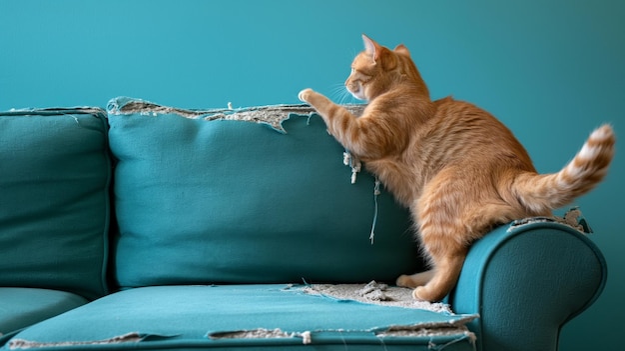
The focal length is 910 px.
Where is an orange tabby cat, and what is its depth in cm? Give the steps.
Position in the image: (446, 161)
Opposite edges: (306, 89), (548, 215)
Apparent span = √((548 − 306)² + (215 − 89)²) = 273 px
Physical span ≈ 50.0 cm
Distance = focal length × physical span / apparent span = 910 × 50.0 / 273 = 166.7 cm
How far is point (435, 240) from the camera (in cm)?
159.0
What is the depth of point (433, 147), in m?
1.707
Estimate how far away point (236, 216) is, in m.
1.689
